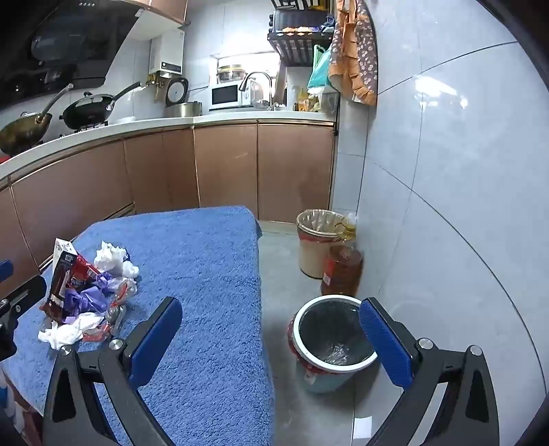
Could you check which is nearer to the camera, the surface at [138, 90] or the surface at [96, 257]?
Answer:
The surface at [96, 257].
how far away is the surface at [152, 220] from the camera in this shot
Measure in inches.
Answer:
22 in.
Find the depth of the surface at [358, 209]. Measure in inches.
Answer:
41 in.
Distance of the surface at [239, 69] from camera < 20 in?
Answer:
No.
